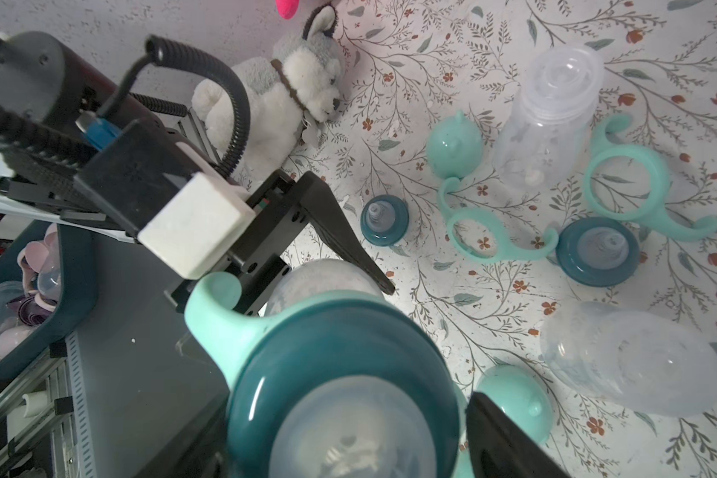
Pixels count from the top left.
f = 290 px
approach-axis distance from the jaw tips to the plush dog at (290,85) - 40 cm.
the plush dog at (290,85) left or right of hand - Left.
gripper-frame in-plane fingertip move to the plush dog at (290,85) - Left by 9 cm, then up by 10 cm.
